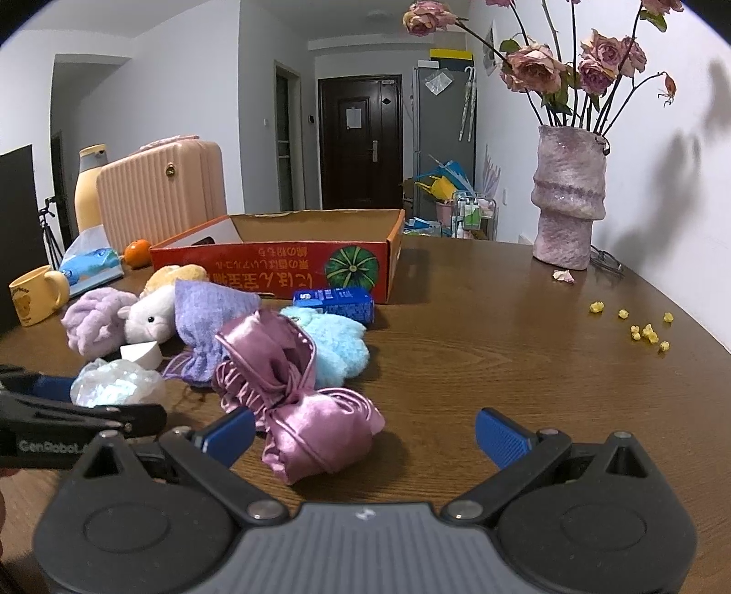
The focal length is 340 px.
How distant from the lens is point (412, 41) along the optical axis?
320.3 cm

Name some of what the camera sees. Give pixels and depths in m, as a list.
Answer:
- pink satin bonnet (293, 398): 0.173 m
- counter (503, 366): 0.267 m

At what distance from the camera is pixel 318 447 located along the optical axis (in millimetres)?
150

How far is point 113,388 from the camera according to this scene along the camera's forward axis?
0.531ft

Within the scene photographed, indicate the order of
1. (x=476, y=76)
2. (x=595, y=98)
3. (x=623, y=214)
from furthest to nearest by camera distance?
(x=476, y=76)
(x=623, y=214)
(x=595, y=98)

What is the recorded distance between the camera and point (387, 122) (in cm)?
409.7

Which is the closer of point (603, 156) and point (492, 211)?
point (603, 156)

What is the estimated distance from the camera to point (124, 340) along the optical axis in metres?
0.293

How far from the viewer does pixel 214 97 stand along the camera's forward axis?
2.212 meters

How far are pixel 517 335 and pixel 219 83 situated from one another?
10.338 ft

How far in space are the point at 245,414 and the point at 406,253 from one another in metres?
0.472

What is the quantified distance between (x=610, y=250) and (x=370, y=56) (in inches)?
183.34

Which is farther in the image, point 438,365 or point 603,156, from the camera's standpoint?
point 603,156

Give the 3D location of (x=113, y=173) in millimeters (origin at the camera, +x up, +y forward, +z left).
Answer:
(346, 533, 557)

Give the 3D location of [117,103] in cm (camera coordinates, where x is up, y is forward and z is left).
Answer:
(239.3, 221.9, 263.3)

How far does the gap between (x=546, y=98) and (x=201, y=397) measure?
1.913 ft

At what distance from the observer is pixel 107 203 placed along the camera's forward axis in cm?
56.8

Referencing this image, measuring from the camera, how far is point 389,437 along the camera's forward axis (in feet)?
0.673
